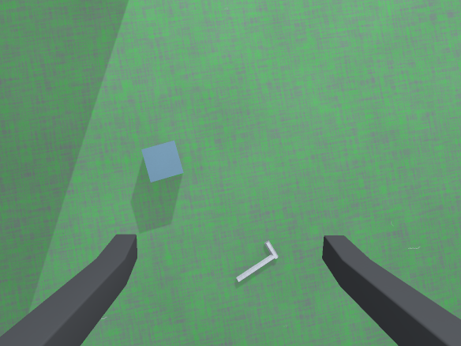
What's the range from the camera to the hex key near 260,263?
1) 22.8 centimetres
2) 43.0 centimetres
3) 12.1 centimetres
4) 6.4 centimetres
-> 1
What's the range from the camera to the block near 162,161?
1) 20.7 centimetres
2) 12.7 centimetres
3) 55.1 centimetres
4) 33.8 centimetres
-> 1
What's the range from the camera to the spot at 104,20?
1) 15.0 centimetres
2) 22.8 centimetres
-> 2
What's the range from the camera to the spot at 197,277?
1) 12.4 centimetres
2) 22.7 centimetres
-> 2
